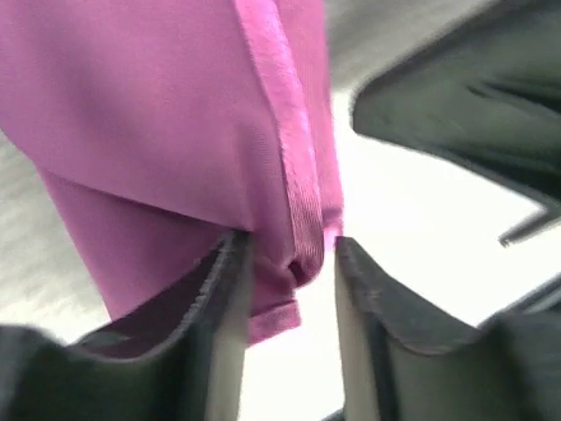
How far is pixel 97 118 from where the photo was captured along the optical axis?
11.9 centimetres

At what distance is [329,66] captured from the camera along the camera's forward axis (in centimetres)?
14.9

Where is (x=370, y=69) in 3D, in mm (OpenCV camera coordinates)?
(29, -45, 156)

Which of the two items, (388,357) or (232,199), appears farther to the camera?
(232,199)

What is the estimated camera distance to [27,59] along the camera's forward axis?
10.8 centimetres

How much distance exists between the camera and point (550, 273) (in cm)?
26.2

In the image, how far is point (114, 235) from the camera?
0.137 meters

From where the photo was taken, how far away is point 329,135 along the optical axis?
0.512 ft

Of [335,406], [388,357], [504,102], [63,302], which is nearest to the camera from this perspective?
[388,357]

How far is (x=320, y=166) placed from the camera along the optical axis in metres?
0.150

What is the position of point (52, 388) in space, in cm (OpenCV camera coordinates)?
(-1.8, 1.4, 4.1)

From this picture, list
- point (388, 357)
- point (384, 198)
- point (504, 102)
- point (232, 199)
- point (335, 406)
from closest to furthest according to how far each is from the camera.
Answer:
point (388, 357), point (504, 102), point (232, 199), point (384, 198), point (335, 406)

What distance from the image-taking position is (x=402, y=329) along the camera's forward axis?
0.078 metres

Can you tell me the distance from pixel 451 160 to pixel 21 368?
116 mm

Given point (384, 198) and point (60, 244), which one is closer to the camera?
point (60, 244)

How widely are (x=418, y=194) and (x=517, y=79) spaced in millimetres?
87

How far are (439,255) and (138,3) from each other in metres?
0.160

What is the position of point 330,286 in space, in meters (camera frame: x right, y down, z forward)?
(0.020, 0.029, 0.197)

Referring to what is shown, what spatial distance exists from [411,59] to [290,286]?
0.232 ft

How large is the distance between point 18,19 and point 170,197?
5.3 centimetres

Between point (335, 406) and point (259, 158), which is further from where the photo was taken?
point (335, 406)

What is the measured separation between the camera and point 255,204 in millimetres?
131
